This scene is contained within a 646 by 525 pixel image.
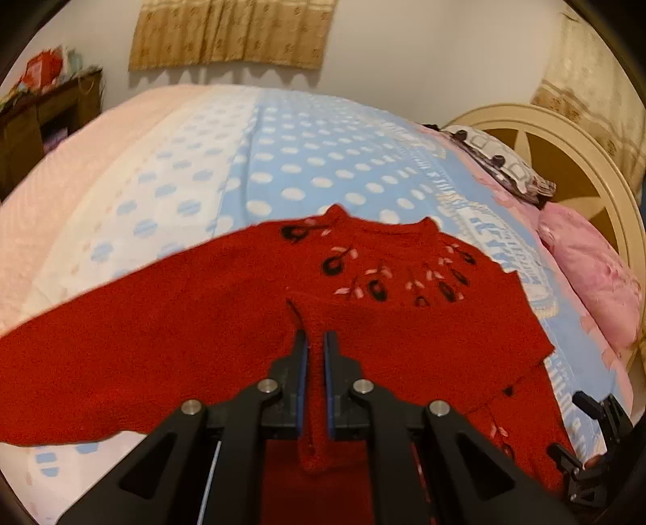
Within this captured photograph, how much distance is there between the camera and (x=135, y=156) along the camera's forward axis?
307 mm

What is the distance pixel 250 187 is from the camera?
304 mm

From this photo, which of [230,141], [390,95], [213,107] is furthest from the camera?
[390,95]

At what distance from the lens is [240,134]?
0.409 m

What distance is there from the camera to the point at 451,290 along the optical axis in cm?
26.1

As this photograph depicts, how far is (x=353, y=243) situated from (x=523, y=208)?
0.857m

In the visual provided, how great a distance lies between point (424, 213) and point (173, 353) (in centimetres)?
38.5

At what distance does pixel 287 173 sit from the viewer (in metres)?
0.349

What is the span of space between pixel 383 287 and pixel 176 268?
198 mm

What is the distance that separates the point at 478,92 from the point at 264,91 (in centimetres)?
145.4

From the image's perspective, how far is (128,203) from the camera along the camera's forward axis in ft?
0.784

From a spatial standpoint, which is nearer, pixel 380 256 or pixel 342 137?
pixel 380 256

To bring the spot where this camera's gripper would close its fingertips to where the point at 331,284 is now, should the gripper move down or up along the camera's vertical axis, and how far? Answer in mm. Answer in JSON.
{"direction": "up", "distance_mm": 27}

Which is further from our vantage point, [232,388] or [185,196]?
[185,196]

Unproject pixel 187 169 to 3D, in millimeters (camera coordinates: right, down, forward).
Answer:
(-189, -158, 306)

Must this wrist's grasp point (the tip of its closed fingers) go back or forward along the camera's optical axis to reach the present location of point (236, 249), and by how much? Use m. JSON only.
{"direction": "forward", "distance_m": 0.092}

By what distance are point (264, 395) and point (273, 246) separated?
0.604 ft

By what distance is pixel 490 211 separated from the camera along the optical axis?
1.617 ft

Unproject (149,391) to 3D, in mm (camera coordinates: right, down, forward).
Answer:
(-99, 69, 111)

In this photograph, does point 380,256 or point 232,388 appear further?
point 380,256

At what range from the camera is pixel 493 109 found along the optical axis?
96.8 cm

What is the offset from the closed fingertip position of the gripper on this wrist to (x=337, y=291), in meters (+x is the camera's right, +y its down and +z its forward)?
(0.020, -0.021, 0.093)

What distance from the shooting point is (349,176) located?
384 mm

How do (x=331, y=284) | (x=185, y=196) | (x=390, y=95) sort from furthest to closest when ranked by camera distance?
(x=390, y=95)
(x=185, y=196)
(x=331, y=284)

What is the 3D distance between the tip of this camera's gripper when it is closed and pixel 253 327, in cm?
5.2

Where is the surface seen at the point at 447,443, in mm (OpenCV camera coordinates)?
(33, 42, 45)

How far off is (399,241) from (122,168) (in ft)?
1.440
